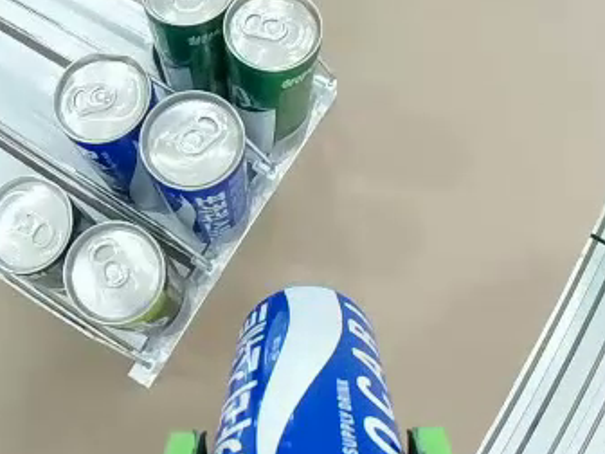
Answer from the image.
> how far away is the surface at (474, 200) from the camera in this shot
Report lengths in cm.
46.6 centimetres.
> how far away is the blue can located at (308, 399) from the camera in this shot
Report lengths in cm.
13.9 centimetres.
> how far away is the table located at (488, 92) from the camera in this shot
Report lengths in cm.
48.6 centimetres.
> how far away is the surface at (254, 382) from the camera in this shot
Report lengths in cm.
15.3 centimetres.
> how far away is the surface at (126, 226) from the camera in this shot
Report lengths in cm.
31.6 centimetres.
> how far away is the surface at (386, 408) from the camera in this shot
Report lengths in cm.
15.1 centimetres.
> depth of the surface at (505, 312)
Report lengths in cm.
45.0 centimetres.
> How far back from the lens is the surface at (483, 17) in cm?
50.1 centimetres.
